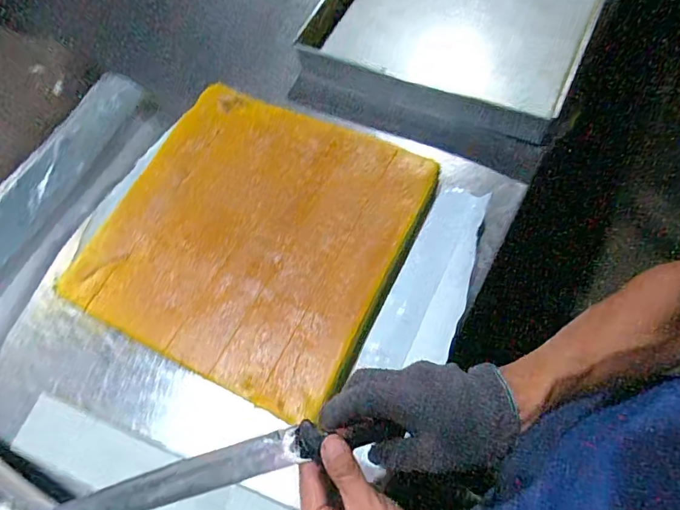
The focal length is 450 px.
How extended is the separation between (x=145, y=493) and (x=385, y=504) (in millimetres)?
164

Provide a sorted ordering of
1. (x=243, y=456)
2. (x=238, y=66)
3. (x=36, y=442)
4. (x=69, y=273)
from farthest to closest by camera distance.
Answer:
(x=238, y=66), (x=69, y=273), (x=36, y=442), (x=243, y=456)

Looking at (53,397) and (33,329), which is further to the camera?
(33,329)

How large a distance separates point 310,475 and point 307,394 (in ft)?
0.699

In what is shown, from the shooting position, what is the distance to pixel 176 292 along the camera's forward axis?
2.030ft

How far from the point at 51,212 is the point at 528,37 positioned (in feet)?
2.609

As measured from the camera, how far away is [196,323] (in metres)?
0.599

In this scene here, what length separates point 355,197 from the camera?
655 mm

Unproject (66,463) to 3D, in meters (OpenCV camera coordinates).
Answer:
(-0.334, 0.255, 0.548)

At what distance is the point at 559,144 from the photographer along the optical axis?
1.761 feet

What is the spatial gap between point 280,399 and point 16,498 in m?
0.280

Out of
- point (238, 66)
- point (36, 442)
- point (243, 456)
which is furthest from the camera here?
point (238, 66)

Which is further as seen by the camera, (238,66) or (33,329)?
(238,66)

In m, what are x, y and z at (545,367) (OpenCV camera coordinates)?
(0.174, 0.095, 0.380)

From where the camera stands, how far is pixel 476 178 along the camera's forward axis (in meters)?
0.663

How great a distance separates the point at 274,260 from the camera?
0.633m

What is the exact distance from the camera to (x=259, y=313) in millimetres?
600

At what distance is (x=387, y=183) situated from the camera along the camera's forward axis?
0.647 metres

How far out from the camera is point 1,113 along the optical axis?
2.376 feet

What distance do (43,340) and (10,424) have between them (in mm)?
116

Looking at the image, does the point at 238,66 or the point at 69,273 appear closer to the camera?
the point at 69,273

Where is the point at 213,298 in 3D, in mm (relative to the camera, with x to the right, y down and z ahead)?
(-173, 59, 613)

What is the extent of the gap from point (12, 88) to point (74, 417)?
0.525m
